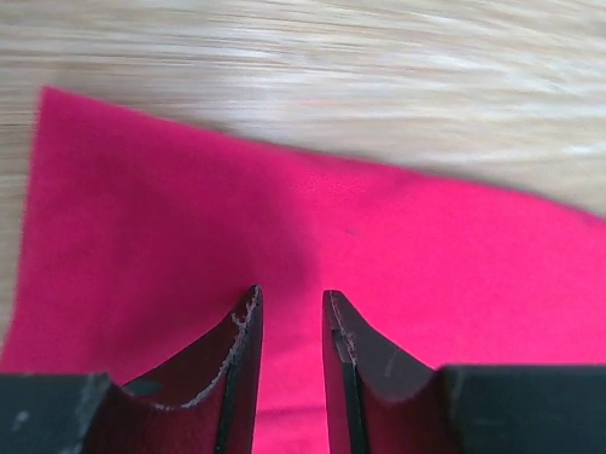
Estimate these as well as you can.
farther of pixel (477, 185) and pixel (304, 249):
Pixel (477, 185).
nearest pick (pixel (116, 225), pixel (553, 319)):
Pixel (116, 225).
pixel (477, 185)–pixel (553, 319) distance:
97 mm.
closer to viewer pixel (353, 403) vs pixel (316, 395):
Pixel (353, 403).
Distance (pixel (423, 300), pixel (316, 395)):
58 mm.
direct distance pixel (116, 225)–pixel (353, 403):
92 mm.
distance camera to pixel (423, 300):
196 mm.
